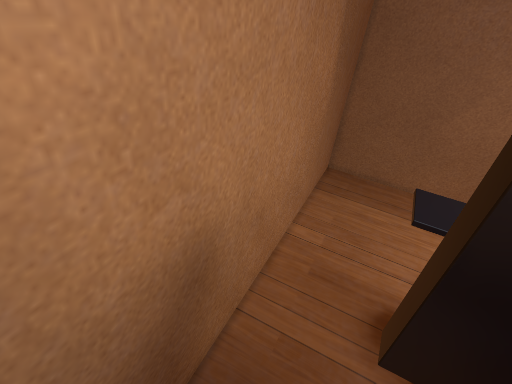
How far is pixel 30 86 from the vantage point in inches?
11.94

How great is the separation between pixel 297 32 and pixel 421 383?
949mm

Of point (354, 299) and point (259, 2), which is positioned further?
point (354, 299)

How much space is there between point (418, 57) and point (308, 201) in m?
1.279

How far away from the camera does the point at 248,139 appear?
2.806ft

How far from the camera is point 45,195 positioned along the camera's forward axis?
0.358 metres

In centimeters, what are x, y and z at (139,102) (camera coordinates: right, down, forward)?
(-18.2, -14.0, 44.1)

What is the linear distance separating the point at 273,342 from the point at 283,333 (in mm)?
66

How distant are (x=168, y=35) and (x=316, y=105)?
1149 mm

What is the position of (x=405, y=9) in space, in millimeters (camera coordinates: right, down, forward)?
(1006, -1228, 1897)

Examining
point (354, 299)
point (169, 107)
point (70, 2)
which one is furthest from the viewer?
point (354, 299)

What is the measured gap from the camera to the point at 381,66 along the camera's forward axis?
6.940 ft

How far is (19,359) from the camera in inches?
15.89

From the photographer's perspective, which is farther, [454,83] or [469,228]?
[454,83]

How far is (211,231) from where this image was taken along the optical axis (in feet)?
2.756

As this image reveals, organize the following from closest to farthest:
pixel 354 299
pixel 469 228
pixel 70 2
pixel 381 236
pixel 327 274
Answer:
pixel 469 228, pixel 70 2, pixel 354 299, pixel 327 274, pixel 381 236

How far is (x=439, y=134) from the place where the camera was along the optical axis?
84.77 inches

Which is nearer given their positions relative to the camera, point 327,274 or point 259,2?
point 259,2

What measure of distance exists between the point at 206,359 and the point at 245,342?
0.182m

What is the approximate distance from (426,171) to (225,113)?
2.206m

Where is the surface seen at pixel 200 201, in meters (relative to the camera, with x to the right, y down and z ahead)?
(-0.142, 0.024, 0.719)

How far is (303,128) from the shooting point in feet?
4.594

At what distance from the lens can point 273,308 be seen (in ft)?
4.667
